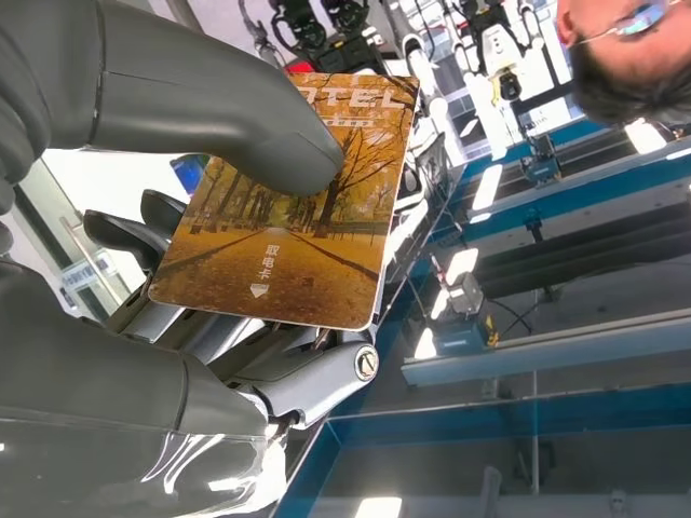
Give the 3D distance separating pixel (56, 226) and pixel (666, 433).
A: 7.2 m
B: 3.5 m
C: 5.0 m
B: 3.5 m
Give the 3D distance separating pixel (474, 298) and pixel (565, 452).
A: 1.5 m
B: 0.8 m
B: 0.8 m
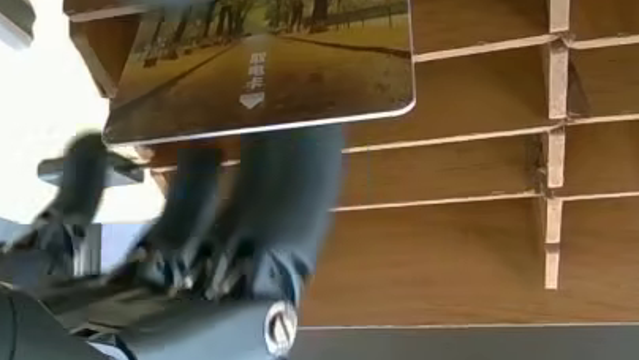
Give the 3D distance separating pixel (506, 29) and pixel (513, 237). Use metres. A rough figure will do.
0.1 m
